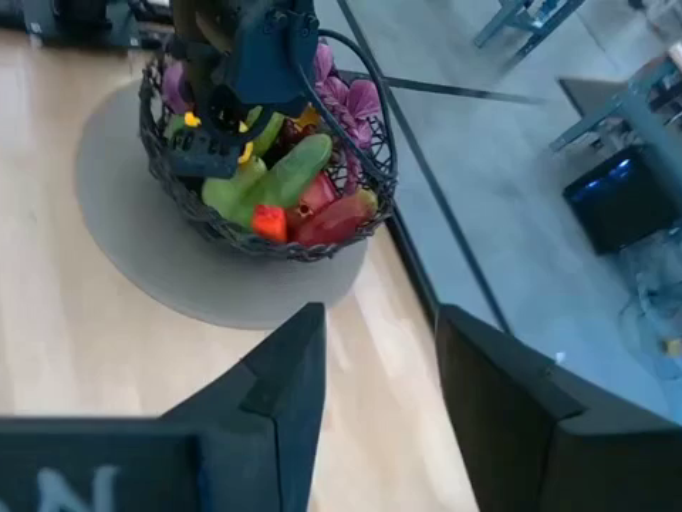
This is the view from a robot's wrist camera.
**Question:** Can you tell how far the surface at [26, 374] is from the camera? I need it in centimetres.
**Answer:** 37.8 cm.

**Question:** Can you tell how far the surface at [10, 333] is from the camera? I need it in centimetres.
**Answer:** 38.6 cm.

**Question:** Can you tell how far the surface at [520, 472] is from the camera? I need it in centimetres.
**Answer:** 6.7 cm.

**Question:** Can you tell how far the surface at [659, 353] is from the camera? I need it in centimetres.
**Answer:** 233.3 cm.

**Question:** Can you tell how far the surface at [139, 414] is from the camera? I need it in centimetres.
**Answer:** 40.9 cm.

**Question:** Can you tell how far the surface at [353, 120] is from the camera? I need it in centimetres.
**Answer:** 56.9 cm.

